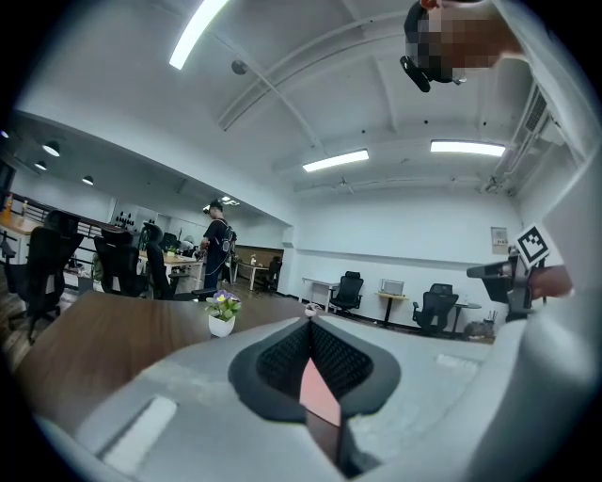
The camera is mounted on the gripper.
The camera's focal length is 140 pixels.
How far does point 423,286 lie from the point of view of this shot?
2.25 m
Do you think point 234,191 or point 199,296 is closer to the camera?
point 199,296
Need the farther of point 393,267 and point 294,187 from the camera.
point 294,187
